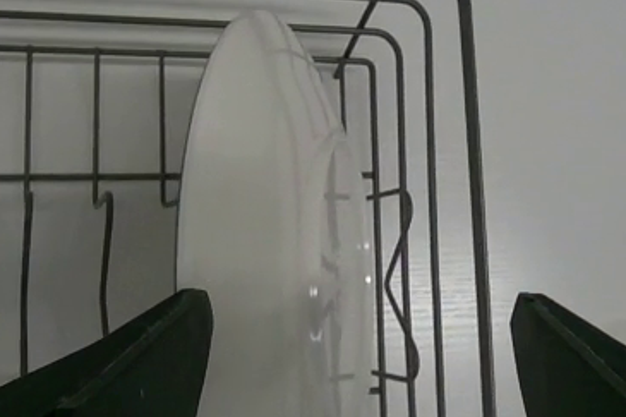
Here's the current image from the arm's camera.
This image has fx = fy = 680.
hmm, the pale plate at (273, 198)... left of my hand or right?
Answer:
Left.
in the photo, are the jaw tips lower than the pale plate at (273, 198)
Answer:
Yes.
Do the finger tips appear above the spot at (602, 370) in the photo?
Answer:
Yes.
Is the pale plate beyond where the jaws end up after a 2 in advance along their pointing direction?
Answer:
No.
